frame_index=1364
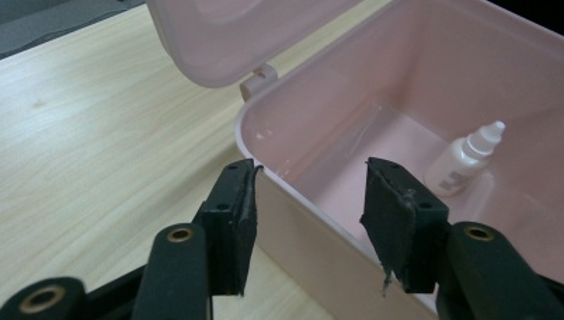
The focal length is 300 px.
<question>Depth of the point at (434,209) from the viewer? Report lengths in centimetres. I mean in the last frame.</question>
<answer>7.0</answer>
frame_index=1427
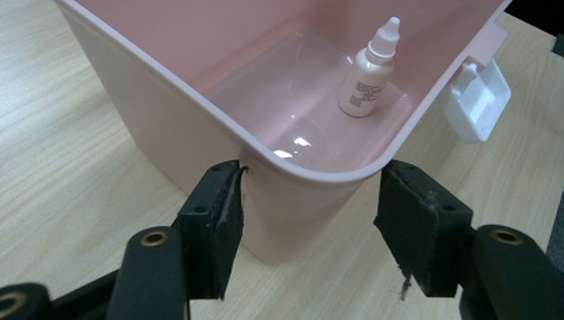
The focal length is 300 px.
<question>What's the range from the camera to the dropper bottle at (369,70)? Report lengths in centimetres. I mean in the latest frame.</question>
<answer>22.3</answer>
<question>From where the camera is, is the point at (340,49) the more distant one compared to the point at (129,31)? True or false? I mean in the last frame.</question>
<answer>True.</answer>
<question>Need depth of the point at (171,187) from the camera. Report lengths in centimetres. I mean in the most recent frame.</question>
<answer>20.7</answer>
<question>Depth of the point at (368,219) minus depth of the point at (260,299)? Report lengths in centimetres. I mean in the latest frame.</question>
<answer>3.5</answer>
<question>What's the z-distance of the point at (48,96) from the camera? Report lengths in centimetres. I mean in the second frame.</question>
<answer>23.4</answer>
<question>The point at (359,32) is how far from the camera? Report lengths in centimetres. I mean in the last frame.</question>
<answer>27.9</answer>
